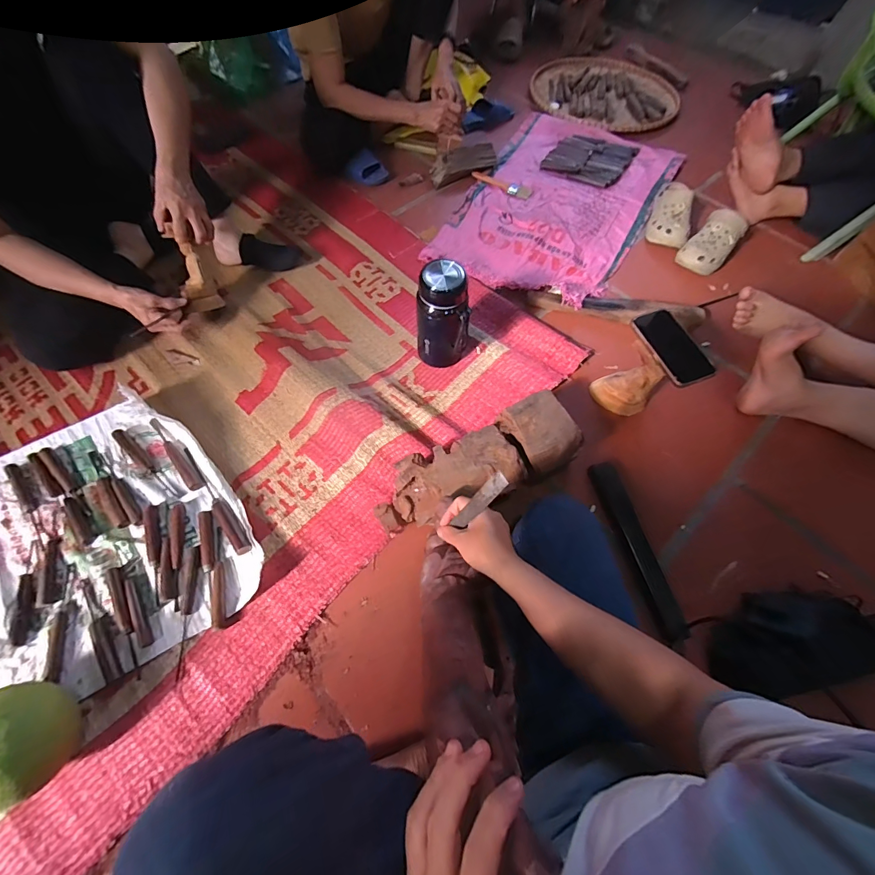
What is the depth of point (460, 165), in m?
1.096
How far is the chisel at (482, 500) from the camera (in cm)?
49.1
